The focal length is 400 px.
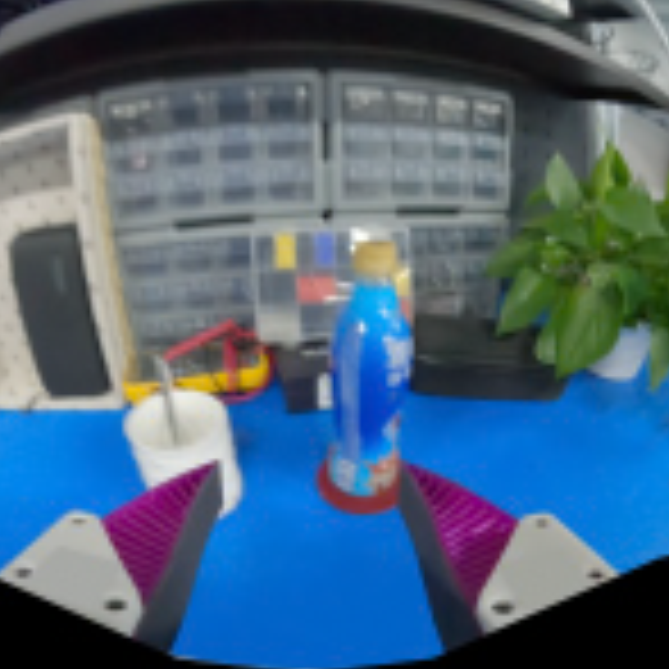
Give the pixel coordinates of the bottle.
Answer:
(370, 380)

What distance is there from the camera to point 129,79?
478 mm

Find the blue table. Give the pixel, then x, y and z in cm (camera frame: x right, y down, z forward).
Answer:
(298, 557), at (-2.6, 17.7, 27.8)

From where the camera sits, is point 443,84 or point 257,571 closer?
point 257,571

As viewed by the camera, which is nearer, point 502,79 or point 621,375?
point 621,375

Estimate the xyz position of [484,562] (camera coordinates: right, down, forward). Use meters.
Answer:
(0.038, 0.057, 0.082)

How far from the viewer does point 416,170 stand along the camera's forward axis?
1.606ft

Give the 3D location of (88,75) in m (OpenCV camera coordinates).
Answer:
(-0.394, -0.418, 0.445)

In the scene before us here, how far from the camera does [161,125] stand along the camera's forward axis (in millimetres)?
391

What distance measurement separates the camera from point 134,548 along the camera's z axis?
0.278ft

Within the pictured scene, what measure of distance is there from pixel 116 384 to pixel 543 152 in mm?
869

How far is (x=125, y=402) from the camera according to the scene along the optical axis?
17.24 inches

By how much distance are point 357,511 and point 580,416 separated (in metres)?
0.304

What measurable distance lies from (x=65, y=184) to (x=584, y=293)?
23.51 inches

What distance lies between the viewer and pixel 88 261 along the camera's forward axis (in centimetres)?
35.3

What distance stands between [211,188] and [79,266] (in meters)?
0.184

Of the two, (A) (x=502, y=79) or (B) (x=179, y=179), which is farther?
(A) (x=502, y=79)

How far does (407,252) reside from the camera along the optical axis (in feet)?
1.588

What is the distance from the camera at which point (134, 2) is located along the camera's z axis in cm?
21.5
